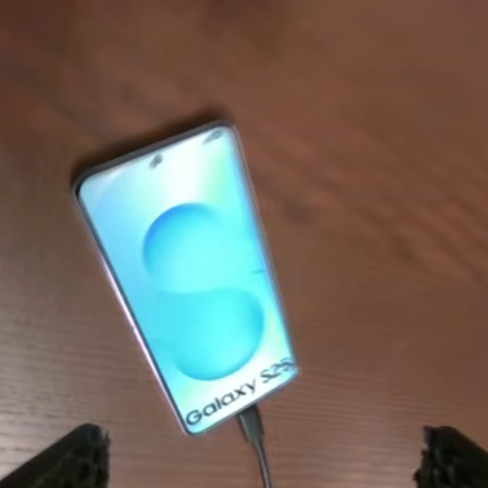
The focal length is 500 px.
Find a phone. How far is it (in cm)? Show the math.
Position in the image: (168, 205)
Edges: (124, 309), (266, 254)
Apparent size = sqrt((266 - 124)**2 + (309 - 254)**2) = 152 px
True size ~ 7.0 cm
Distance from the camera = focal length * true size / apparent size = 500 * 7.0 / 152 = 23.0 cm
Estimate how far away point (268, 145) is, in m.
0.23
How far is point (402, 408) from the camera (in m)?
0.36
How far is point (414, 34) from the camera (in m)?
0.25
